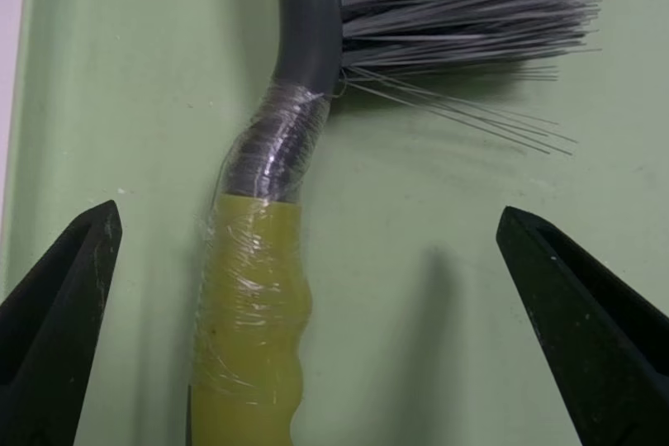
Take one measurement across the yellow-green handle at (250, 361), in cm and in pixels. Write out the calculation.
Real size ≈ 2.6 cm
Opposite edges: (195, 356), (300, 366)
Size in pixels = √((300 − 195)² + (366 − 356)²) = 105 px
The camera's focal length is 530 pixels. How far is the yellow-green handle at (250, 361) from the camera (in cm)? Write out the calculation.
Distance = focal length × real size ÷ size in pixels = 530 × 2.6 ÷ 105 = 13.1 cm
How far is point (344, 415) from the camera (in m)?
0.154
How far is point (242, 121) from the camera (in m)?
0.157
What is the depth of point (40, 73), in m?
0.159
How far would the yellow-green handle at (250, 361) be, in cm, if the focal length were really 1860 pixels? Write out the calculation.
Distance = focal length × real size ÷ size in pixels = 1860 × 2.6 ÷ 105 = 46.1 cm
